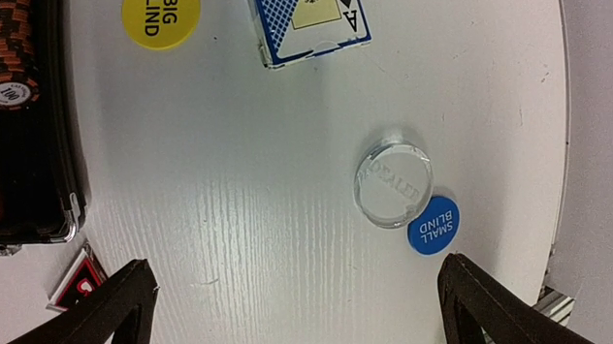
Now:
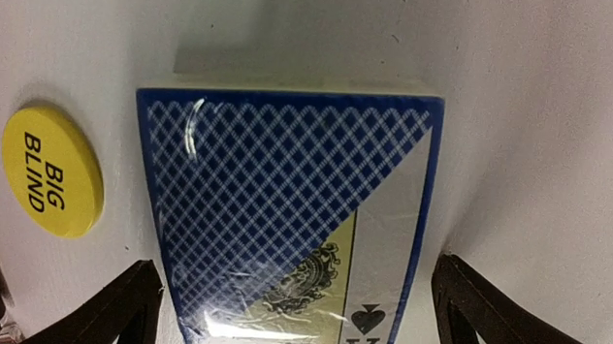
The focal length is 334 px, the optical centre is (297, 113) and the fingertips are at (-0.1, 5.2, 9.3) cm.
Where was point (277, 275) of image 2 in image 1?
out of view
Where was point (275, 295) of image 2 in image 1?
out of view
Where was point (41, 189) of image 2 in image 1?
[157, 17]
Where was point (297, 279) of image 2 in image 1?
out of view
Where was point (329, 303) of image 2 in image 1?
out of view
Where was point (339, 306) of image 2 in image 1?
out of view
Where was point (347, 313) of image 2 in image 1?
out of view
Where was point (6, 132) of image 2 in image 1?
out of view
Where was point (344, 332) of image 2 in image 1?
[340, 8]
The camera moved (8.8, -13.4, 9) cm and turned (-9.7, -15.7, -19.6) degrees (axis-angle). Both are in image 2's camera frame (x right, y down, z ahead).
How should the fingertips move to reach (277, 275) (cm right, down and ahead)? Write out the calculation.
In image 1: out of view, so can't triangulate
Depth ≈ 7.4 cm
Right of the camera ≈ -0.5 cm
Down from the camera ≈ 3.9 cm
Offset = (right, down, depth) − fingertips = (-0.5, 3.9, 7.4) − (-0.1, 5.2, 9.3) = (-0.4, -1.3, -1.9) cm
If I closed now, would that point be between the fingertips? no
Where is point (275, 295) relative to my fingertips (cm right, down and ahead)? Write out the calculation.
In image 1: out of view, so can't triangulate
Depth ≈ 7.5 cm
Right of the camera ≈ -0.5 cm
Down from the camera ≈ 4.6 cm
Offset = (right, down, depth) − fingertips = (-0.5, 4.6, 7.5) − (-0.1, 5.2, 9.3) = (-0.4, -0.6, -1.8) cm
If I closed now, would that point be between the fingertips? maybe
